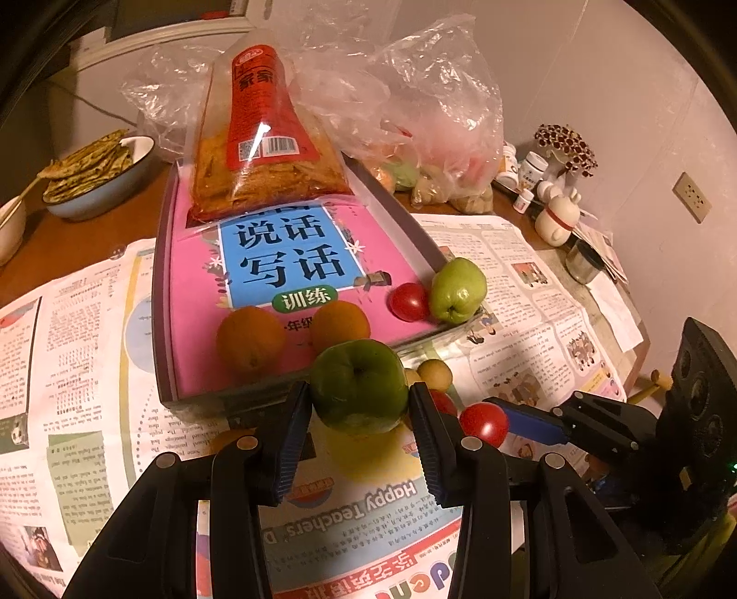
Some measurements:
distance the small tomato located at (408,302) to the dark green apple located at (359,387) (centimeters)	11.7
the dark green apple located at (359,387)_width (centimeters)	3.8
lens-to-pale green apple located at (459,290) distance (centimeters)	18.1
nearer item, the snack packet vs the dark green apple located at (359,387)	dark green apple
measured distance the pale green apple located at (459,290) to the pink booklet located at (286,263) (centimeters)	13.9
